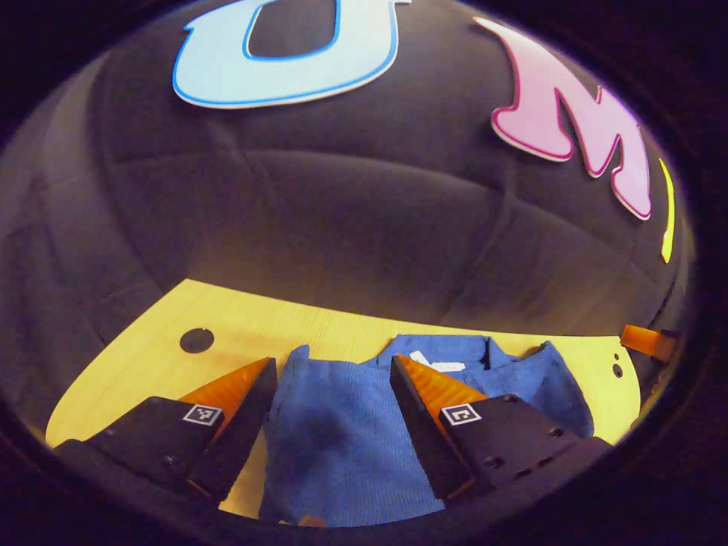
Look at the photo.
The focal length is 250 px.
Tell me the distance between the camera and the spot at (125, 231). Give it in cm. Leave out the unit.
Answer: 30.9
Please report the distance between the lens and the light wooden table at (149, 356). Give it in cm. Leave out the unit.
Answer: 22.6
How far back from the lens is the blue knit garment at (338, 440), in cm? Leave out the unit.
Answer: 18.2
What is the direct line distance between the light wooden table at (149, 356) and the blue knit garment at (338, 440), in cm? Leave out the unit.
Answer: 29.3
